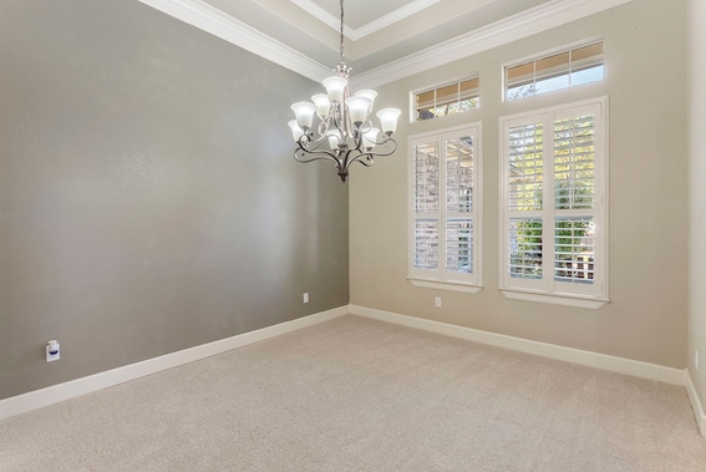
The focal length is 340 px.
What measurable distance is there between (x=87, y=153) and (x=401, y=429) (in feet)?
10.1

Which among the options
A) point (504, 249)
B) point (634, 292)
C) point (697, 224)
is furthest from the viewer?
point (504, 249)

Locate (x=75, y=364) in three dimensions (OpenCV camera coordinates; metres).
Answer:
(-2.15, 0.99, 2.54)

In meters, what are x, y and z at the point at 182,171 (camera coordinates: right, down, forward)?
(-1.63, -0.62, 3.17)

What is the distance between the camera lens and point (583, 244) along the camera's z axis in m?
3.17

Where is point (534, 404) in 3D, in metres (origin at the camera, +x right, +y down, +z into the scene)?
(1.32, 1.22, 2.50)

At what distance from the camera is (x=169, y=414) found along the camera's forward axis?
2313mm

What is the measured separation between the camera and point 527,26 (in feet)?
11.4

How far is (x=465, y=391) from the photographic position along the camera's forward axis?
2.68m

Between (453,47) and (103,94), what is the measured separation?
3.54 metres

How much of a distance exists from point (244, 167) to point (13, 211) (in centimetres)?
192

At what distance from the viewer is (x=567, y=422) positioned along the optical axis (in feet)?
7.43

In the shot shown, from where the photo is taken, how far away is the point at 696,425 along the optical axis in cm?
223

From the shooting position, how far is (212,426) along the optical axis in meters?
2.17

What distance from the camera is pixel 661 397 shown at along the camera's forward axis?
2.60 metres

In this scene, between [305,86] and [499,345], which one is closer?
[499,345]

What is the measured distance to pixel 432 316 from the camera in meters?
4.22

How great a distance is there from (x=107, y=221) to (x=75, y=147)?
595 millimetres

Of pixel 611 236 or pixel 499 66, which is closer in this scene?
pixel 611 236

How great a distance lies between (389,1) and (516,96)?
1.68m

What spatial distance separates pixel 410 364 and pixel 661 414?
1.78m

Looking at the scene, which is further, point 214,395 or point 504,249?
point 504,249

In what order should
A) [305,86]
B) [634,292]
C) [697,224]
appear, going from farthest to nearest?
[305,86] > [634,292] > [697,224]
